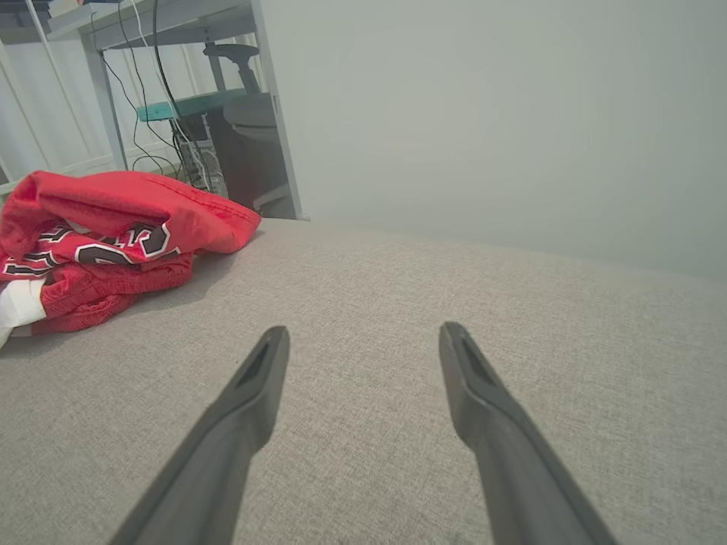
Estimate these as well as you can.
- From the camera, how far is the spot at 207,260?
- 16.6 inches.
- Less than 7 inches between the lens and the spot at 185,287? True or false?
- False.
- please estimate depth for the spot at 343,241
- 16.7 inches.
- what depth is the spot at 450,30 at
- 20.4 inches.
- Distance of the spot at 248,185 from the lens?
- 48.4 inches.
